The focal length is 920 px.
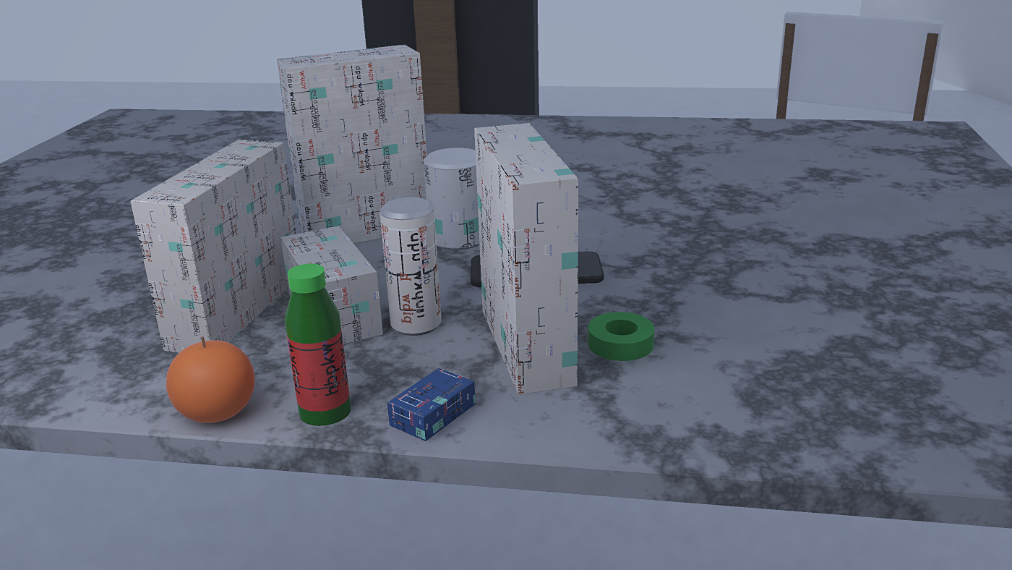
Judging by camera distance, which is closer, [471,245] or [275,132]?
[471,245]

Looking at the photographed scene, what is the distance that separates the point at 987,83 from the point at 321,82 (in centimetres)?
480.9

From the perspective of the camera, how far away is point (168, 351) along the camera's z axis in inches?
36.39

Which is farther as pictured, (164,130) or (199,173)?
(164,130)

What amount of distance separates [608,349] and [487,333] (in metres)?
0.132

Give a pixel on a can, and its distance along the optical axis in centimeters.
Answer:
(411, 265), 90.1 centimeters

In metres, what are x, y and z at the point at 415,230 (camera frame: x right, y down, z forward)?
(-0.088, -0.053, 0.886)

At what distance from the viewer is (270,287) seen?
1.009 m

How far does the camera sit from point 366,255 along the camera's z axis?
1.125m

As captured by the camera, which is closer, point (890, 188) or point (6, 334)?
point (6, 334)

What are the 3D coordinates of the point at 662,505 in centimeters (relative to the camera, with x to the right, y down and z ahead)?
(34.3, 48.3, 200.8)

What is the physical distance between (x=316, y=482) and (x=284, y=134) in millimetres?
885

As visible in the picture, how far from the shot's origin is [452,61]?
3.522m

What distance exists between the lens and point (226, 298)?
3.035 feet

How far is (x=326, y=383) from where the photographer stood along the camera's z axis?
2.568 ft

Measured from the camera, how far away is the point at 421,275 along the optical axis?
2.980 ft

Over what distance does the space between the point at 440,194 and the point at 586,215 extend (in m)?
0.223

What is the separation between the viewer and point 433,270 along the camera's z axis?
0.918m
